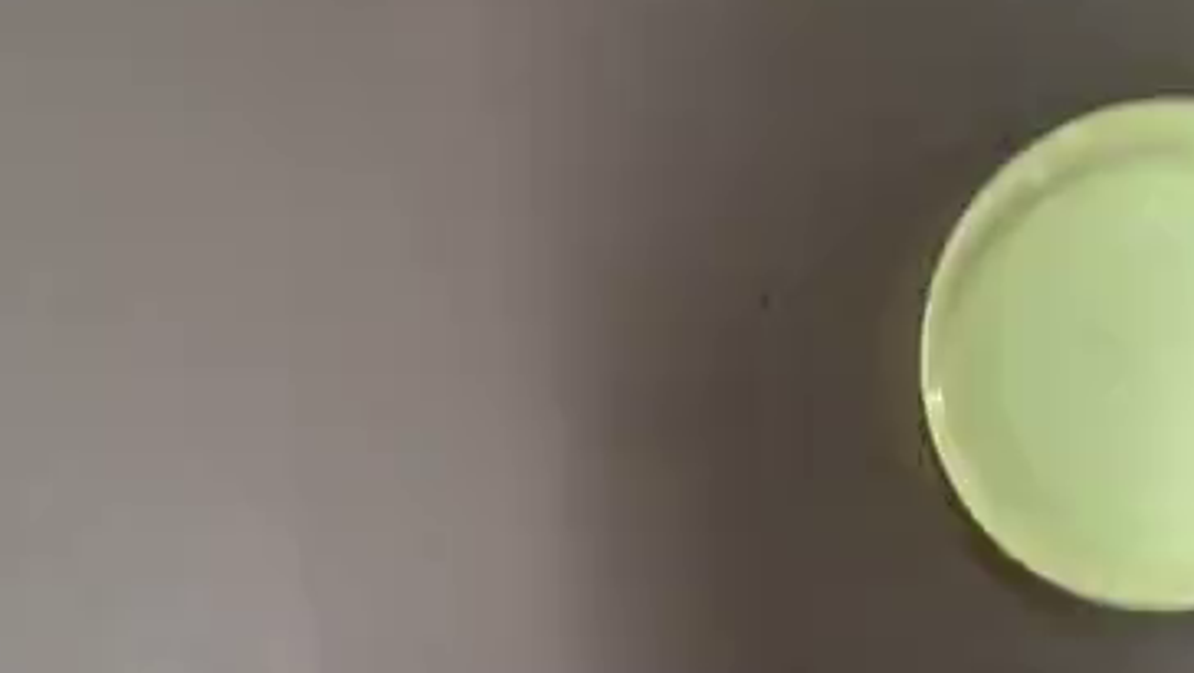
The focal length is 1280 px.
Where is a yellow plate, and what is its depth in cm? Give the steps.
Position in the image: (1172, 313)
Edges: (1169, 100), (1169, 608)
Apparent size = 608 - 100 = 508 px
Physical size ~ 18.8 cm
Distance = focal length * physical size / apparent size = 1280 * 18.8 / 508 = 47.4 cm
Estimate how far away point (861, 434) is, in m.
0.484
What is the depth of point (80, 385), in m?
0.481
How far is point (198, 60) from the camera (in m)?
0.476
